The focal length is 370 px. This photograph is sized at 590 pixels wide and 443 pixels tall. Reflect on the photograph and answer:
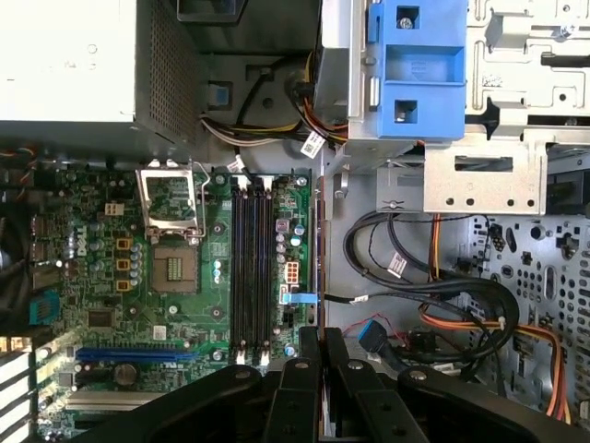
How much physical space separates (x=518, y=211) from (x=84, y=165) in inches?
13.19

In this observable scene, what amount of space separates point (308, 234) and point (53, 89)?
0.692 feet

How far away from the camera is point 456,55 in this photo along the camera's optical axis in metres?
0.171

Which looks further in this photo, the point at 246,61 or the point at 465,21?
the point at 246,61

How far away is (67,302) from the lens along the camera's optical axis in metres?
0.326

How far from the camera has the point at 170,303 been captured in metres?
0.327

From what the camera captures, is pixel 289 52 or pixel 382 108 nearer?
pixel 382 108

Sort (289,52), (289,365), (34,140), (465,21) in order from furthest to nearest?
1. (289,52)
2. (34,140)
3. (465,21)
4. (289,365)

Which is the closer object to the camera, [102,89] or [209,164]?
[102,89]

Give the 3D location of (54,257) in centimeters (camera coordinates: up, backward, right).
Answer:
(-2.9, -32.4, -21.6)

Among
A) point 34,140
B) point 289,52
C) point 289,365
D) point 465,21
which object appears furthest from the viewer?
point 289,52

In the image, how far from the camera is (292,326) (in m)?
0.326

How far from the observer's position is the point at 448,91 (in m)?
0.167

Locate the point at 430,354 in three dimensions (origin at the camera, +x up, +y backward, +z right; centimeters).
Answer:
(-9.5, -26.8, 9.9)

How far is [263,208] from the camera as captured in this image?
0.317 m

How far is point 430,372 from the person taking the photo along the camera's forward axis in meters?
0.107

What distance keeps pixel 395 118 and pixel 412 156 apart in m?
0.062

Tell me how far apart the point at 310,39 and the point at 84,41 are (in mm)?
170

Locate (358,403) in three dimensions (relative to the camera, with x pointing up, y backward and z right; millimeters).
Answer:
(-44, -89, 15)

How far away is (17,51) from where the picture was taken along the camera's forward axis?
0.583ft

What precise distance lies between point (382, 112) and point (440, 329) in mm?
243

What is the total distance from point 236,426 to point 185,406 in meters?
0.020

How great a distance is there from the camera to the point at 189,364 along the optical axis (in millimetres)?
328
